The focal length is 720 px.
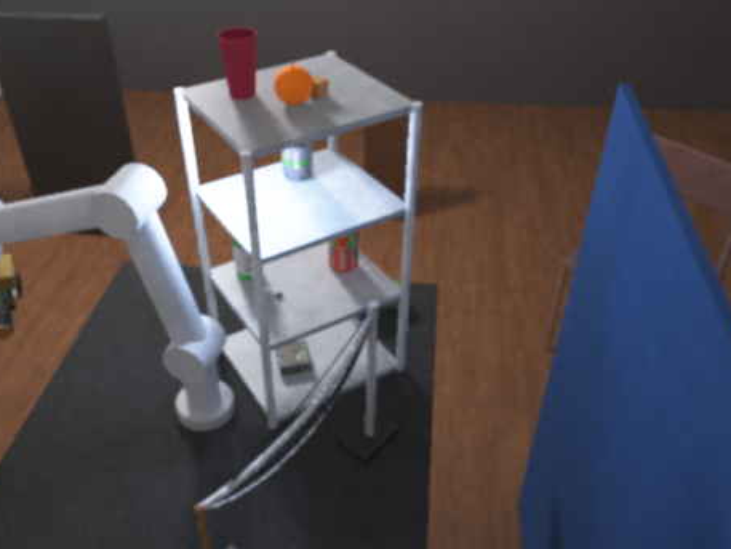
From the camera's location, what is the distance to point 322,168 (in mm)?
1514

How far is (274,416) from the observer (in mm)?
1493

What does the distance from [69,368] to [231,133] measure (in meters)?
0.805

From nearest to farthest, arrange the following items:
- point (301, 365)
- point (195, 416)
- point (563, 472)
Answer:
point (195, 416), point (301, 365), point (563, 472)

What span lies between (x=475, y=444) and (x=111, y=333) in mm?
1447

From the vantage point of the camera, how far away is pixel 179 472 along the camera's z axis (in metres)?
1.415

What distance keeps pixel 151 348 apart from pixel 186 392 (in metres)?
0.268

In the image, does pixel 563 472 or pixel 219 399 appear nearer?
pixel 219 399

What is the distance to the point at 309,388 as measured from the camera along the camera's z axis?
1.589m

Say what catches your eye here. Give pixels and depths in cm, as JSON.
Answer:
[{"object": "box", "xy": [293, 359], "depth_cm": 162.0}, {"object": "cup", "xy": [239, 61], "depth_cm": 123.2}]

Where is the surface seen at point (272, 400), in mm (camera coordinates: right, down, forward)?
(-192, 261, 1463)

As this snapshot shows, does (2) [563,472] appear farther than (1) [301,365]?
Yes

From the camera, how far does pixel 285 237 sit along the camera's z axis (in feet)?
4.298

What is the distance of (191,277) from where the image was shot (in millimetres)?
1923

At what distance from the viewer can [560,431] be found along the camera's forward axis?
1872mm

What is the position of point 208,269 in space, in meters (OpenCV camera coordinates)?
(-0.349, -0.011, 1.566)

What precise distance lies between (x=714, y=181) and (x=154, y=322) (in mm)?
1991

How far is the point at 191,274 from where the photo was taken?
1.934m
